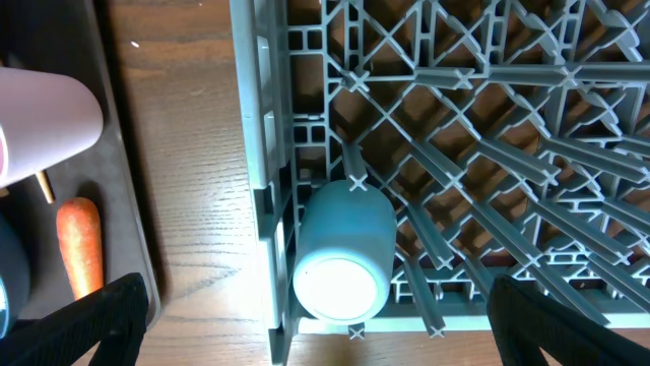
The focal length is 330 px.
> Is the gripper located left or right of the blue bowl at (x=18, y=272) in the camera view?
Right.
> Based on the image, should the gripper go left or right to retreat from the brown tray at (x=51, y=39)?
Right.
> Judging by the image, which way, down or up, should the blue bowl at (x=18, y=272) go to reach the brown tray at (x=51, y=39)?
Up.
